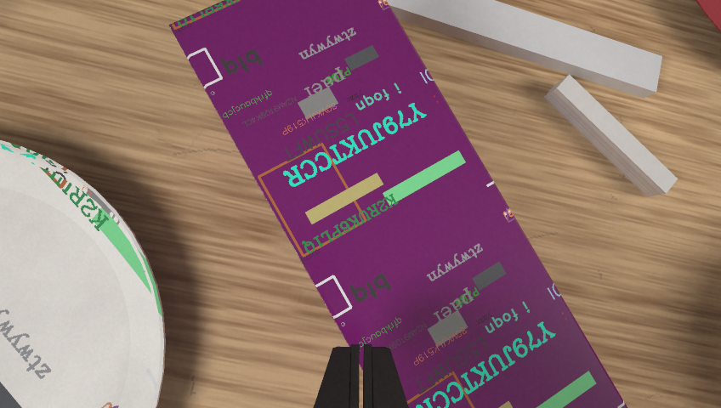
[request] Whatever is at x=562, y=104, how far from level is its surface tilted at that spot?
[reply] 90 deg
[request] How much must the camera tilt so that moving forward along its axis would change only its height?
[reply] 10 deg
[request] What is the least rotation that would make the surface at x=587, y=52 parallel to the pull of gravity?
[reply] 90 deg
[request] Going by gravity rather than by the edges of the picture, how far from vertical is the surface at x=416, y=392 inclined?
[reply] 90 deg
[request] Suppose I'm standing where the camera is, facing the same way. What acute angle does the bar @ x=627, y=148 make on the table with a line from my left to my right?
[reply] 43 deg
